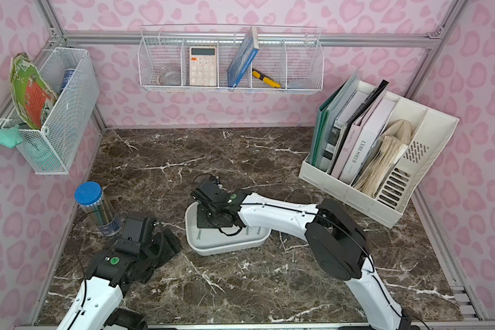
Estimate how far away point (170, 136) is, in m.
1.211
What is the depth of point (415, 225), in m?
0.955
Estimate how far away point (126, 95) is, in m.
1.166
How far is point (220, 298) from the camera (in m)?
0.824
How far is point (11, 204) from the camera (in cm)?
78.5
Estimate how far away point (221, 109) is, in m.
1.220
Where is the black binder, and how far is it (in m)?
(381, 87), 0.900 m
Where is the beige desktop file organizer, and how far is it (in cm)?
(373, 149), 88.9 cm
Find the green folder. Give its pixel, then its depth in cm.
(326, 110), 82.7 cm
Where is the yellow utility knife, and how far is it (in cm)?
(268, 80), 99.6 cm
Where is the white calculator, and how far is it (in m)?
(203, 59), 0.969 m
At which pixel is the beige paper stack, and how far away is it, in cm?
(394, 141), 87.7 cm
